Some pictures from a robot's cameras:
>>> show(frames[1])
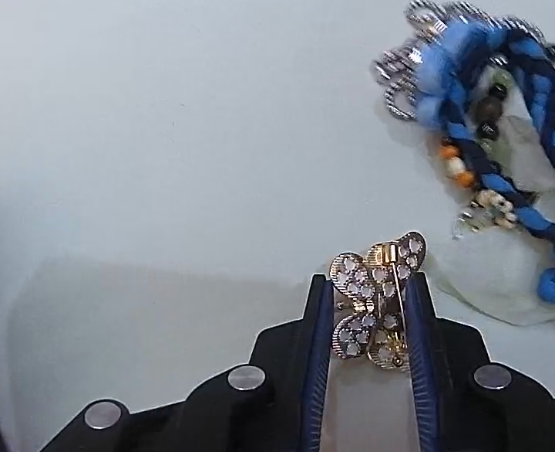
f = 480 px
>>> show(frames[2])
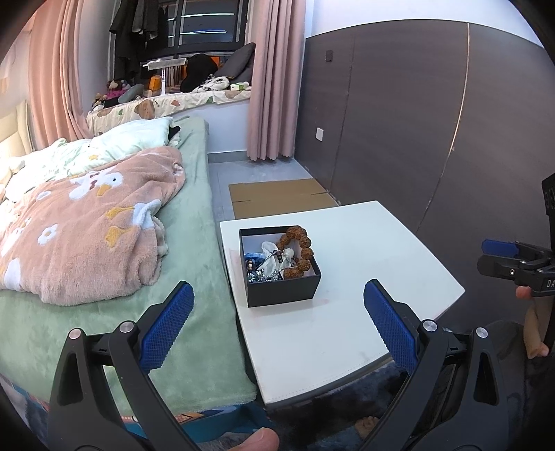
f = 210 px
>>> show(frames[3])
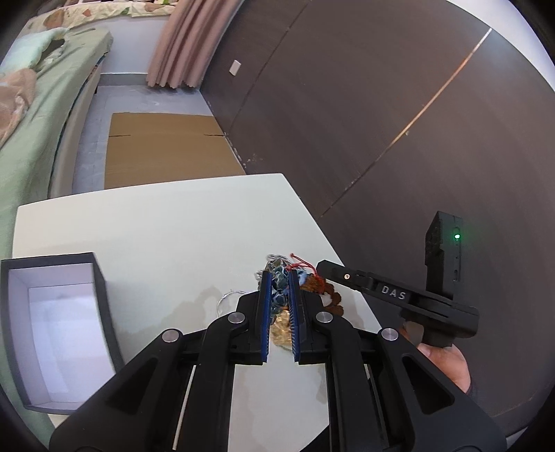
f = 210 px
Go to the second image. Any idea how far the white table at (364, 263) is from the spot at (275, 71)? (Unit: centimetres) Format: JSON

{"estimate_cm": 162.4}

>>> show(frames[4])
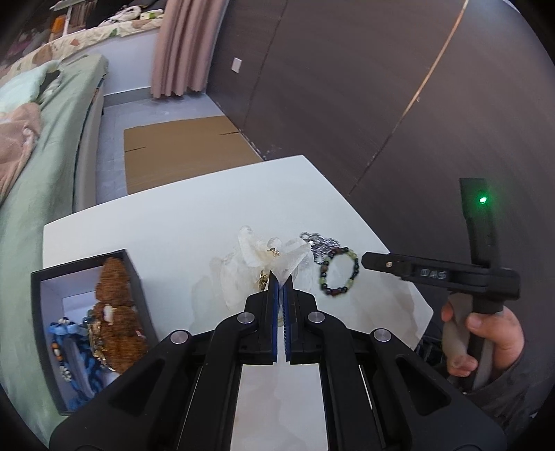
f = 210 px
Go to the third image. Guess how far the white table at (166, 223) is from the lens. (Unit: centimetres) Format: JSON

{"estimate_cm": 22.5}

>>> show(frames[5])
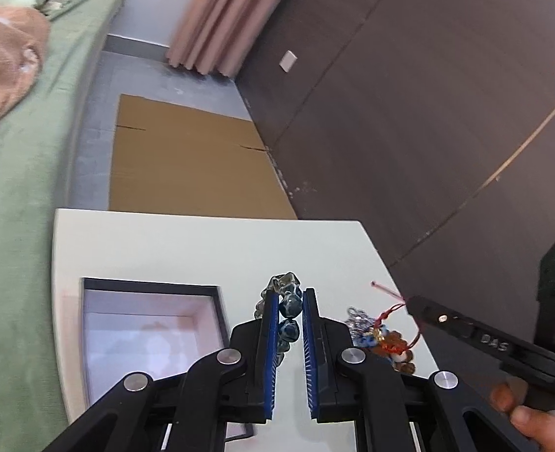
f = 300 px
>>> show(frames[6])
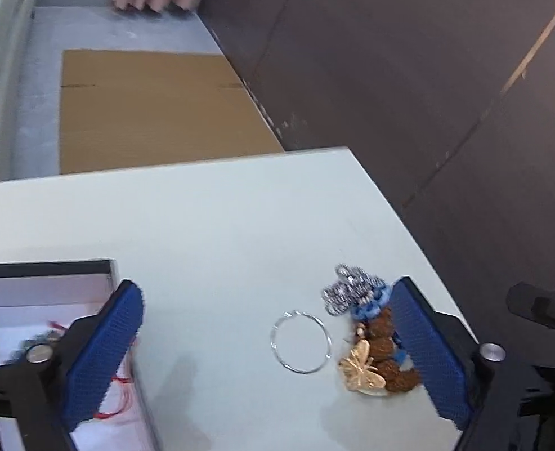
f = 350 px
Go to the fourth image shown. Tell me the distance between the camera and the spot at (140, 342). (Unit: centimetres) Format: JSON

{"estimate_cm": 9.5}

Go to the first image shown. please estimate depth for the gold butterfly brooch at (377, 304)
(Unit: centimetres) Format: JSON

{"estimate_cm": 12.9}

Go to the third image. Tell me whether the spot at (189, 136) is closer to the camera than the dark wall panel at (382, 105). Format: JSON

{"estimate": false}

